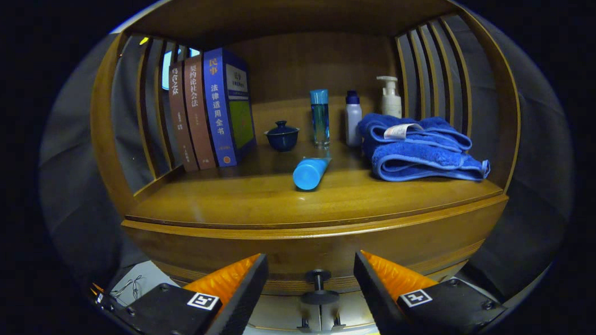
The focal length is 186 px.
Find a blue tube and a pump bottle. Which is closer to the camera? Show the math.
Blue tube: at (310, 172), depth ≈ 19.5 cm
Pump bottle: at (390, 99), depth ≈ 33.2 cm
Depths: 19.5 < 33.2
Closer to the camera: blue tube
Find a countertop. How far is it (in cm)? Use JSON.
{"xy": [260, 200], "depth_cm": 19.1}
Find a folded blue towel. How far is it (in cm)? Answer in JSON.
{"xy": [418, 149], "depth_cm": 18.2}
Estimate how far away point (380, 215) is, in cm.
14.7
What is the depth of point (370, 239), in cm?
13.9
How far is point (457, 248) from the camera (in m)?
0.15
